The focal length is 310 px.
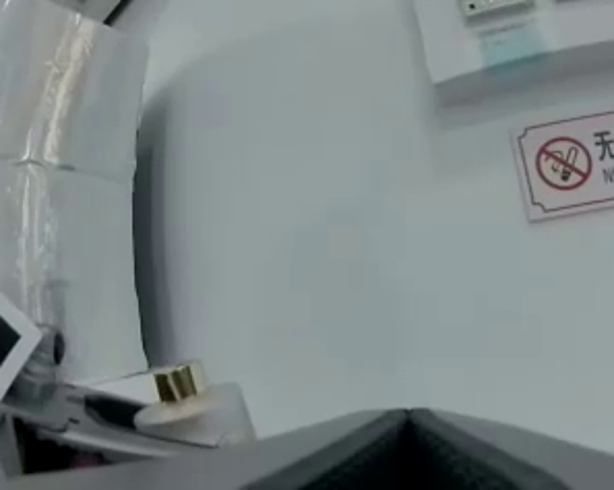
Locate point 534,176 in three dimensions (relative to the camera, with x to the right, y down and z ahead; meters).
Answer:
(0.247, -0.081, 0.282)

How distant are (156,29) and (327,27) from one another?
0.726m

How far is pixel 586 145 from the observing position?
247 mm

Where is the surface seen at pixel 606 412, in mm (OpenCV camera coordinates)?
(308, 187, 207)

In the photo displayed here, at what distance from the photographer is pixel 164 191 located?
2.219ft

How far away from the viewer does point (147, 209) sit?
712 mm

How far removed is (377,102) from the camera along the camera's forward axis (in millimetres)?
407

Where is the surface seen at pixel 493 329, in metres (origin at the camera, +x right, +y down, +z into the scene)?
(0.201, 0.096, 0.295)

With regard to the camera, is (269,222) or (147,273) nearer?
(269,222)

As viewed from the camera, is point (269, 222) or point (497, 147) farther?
point (269, 222)

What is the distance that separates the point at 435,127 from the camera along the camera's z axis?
0.357 metres

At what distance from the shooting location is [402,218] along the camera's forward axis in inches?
14.62

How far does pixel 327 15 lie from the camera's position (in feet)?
1.562

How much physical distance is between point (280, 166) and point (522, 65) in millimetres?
362

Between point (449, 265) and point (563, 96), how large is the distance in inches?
9.88

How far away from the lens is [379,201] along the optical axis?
1.284 feet

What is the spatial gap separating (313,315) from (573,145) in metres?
0.394

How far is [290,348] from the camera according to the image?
1.469 ft

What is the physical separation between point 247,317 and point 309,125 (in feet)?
1.016

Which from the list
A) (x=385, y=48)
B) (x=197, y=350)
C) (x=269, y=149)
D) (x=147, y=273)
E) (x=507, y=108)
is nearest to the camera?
(x=507, y=108)

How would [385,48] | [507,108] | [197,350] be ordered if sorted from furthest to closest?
[197,350] → [385,48] → [507,108]

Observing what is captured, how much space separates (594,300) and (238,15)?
0.824 meters

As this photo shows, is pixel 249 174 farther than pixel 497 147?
Yes
